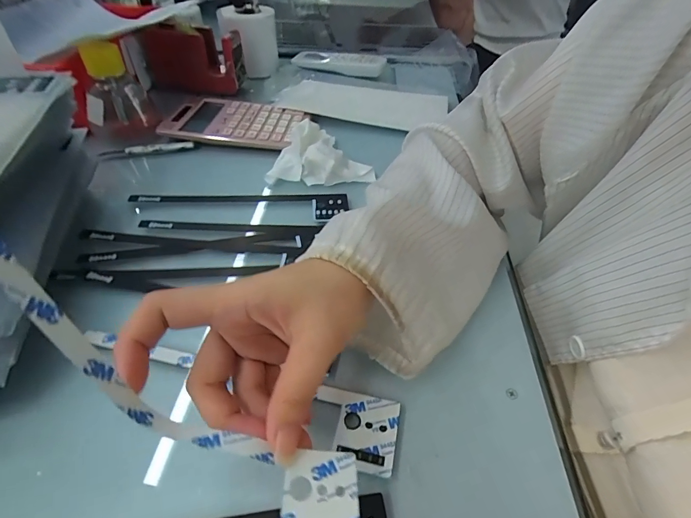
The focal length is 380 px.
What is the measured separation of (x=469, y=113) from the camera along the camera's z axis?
33.2 cm

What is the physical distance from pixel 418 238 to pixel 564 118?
0.453 ft

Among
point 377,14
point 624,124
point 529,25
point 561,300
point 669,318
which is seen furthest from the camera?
point 377,14

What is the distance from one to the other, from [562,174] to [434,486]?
0.768 feet

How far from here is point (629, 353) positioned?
0.228 m

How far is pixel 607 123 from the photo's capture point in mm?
243

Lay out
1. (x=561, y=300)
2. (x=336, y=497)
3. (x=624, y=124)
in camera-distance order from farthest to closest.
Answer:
(x=561, y=300) > (x=624, y=124) > (x=336, y=497)

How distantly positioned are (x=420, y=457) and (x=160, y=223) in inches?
11.78

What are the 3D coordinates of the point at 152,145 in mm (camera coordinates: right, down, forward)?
(-231, -136, 454)

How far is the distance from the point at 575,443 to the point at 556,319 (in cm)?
8.7

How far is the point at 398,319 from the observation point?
21.3 centimetres

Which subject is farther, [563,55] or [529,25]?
[529,25]

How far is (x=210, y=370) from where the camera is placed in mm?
200

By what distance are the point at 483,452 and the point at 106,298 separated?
0.293 m

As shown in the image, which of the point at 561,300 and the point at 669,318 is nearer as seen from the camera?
the point at 669,318

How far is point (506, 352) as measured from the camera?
0.278m

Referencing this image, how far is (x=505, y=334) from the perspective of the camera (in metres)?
0.286

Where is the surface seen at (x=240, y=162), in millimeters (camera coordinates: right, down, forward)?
(-132, -121, 474)

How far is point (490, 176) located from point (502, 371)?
157 mm

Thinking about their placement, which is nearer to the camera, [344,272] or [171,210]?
[344,272]

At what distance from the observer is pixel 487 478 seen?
0.722 feet

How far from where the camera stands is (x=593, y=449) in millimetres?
261

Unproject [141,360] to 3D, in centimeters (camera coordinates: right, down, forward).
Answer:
(-9.3, 4.7, 17.3)
